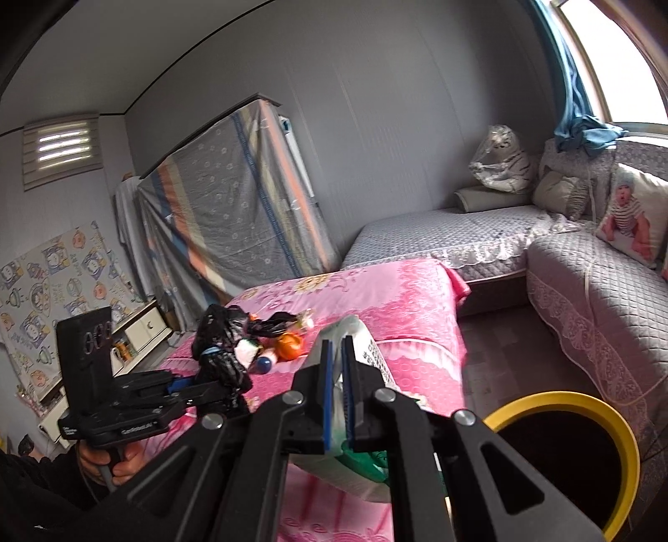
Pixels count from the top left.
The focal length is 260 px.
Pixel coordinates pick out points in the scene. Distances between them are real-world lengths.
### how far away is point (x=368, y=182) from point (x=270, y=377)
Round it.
182 cm

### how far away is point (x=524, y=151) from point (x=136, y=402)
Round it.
225 cm

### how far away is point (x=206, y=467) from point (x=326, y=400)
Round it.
5 cm

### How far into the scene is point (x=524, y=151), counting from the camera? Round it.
133 cm

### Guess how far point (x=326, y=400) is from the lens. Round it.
8 cm

